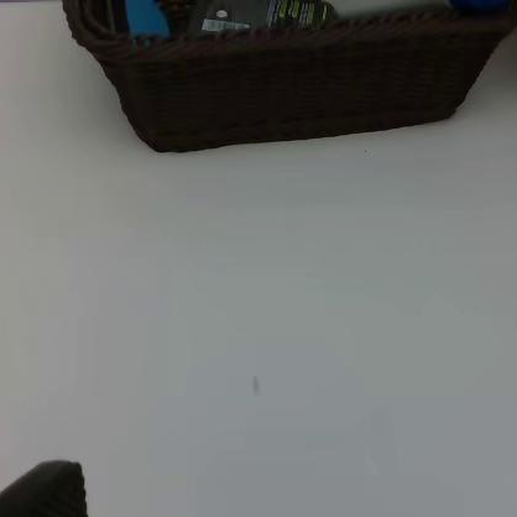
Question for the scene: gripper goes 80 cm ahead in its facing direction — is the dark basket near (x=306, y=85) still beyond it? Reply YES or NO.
NO

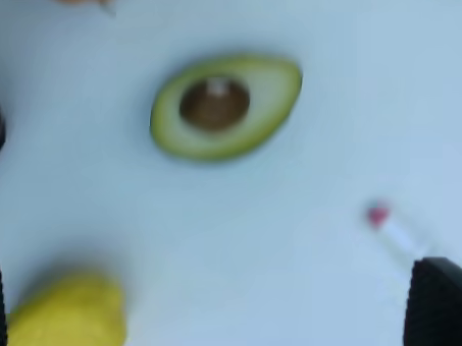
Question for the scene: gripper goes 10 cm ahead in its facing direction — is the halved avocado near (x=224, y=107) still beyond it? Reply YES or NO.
YES

